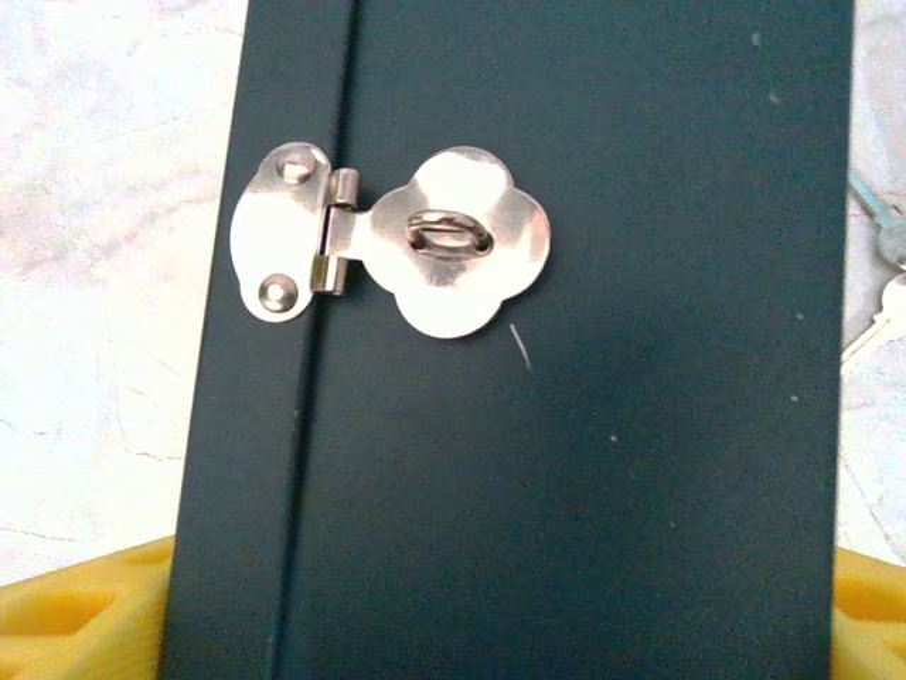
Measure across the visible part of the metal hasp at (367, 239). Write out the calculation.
Physical size ≈ 3.9 cm
Edges: (231, 236), (549, 244)
Size in the image = √((549 - 231)² + (244 - 236)²) = 318 px
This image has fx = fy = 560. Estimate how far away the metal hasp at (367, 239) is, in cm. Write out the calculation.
Distance from the camera = focal length · physical size / size in the image = 560 · 3.9 / 318 = 6.9 cm
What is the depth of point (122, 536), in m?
0.250
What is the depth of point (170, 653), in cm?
6.9
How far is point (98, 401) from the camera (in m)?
0.265
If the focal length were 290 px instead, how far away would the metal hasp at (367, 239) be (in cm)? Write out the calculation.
Distance from the camera = focal length · physical size / size in the image = 290 · 3.9 / 318 = 3.6 cm
